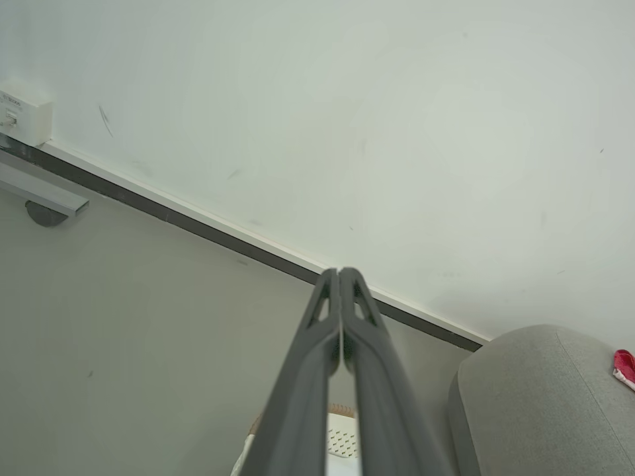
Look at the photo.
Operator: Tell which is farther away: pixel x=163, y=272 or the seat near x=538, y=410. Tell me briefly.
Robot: That's pixel x=163, y=272.
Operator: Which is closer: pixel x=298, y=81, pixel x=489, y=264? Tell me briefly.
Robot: Pixel x=298, y=81 is in front.
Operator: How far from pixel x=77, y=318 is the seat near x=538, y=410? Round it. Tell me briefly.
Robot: Around 75 centimetres, point to point.
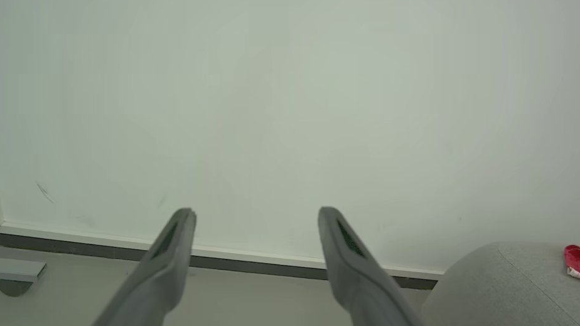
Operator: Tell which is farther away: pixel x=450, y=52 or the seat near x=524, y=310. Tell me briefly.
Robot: That's pixel x=450, y=52.
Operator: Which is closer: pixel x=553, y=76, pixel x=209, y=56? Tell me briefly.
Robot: Pixel x=209, y=56 is in front.
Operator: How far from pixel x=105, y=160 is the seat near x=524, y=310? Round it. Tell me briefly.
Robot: Around 81 centimetres, point to point.
